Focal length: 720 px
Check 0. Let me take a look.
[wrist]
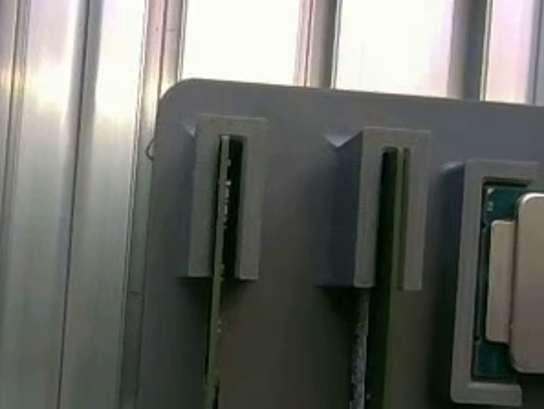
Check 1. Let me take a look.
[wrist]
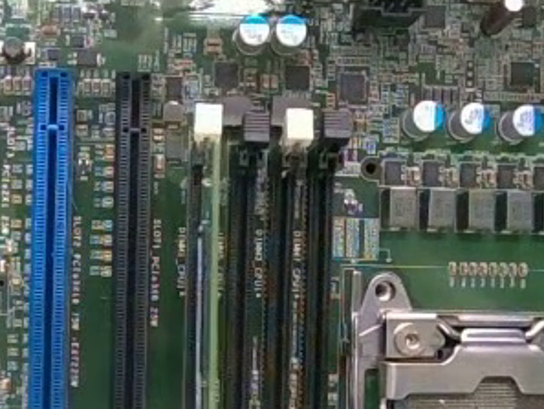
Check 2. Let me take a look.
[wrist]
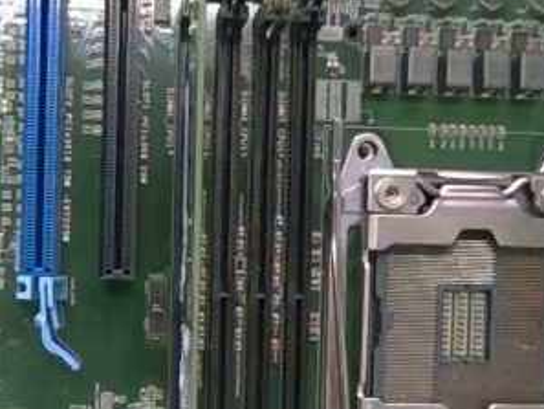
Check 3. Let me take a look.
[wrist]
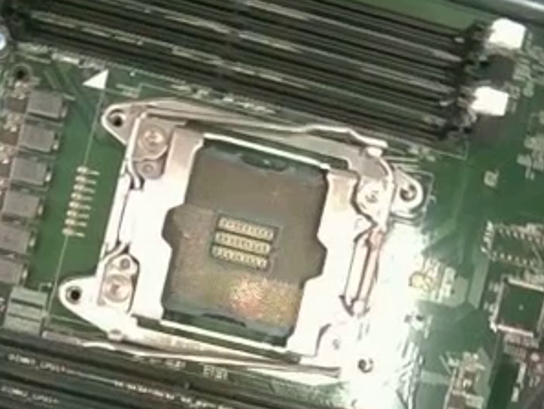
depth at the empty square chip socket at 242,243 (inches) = 8.9
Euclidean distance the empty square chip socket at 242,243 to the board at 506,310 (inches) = 3.5
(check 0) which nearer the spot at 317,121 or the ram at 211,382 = ram at 211,382
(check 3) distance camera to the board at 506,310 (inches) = 9.5
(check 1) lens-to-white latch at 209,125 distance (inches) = 6.9
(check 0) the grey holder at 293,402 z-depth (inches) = 7.0
